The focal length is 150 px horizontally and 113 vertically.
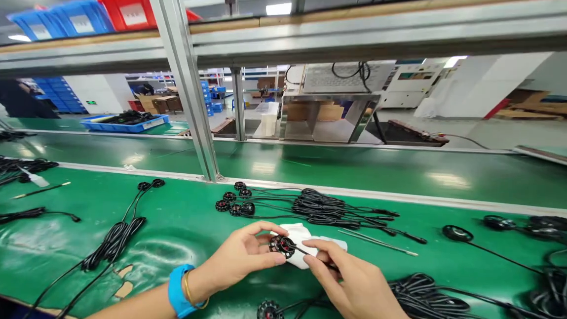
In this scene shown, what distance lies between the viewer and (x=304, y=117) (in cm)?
133.9

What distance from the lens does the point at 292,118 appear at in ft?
4.28

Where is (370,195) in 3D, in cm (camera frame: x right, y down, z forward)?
(24.1, 13.7, 52.5)

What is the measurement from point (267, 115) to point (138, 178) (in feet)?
2.46

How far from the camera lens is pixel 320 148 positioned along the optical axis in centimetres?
86.0

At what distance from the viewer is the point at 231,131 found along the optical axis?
1340 mm

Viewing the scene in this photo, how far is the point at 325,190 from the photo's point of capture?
519mm

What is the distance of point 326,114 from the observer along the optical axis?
134.1cm

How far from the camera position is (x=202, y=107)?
13.29 inches

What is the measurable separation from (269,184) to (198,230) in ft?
0.89

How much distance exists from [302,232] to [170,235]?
0.30 m

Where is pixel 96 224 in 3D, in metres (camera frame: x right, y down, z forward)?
(-0.473, 0.223, 0.298)

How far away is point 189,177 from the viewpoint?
1.677 feet

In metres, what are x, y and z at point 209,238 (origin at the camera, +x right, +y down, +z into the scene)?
(-0.164, 0.237, 0.323)

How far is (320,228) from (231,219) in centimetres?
21.4

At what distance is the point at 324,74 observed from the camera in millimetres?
736
